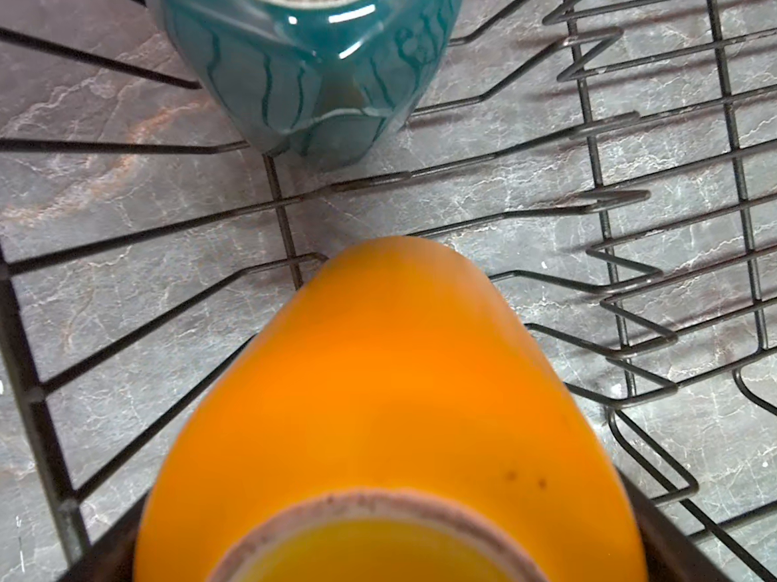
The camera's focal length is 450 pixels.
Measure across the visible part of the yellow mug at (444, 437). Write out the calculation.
True span ≈ 6.5 cm
Edge pixels: (178, 437), (596, 437)
Span in pixels = 596 - 178 = 418 px
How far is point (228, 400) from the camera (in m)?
0.069
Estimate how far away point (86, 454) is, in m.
0.205
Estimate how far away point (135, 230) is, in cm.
20.3
